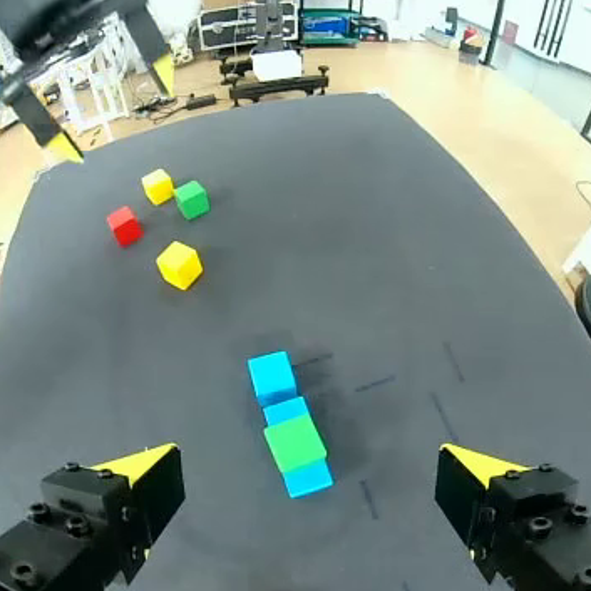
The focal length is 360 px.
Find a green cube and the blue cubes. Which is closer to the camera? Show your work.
Green cube: pixel (297, 441), depth ≈ 20.5 cm
Blue cubes: pixel (273, 375), depth ≈ 25.8 cm
Comparison: 20.5 < 25.8
Closer to the camera: green cube
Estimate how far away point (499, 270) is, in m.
0.355
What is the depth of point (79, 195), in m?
0.414
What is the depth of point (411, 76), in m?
2.393
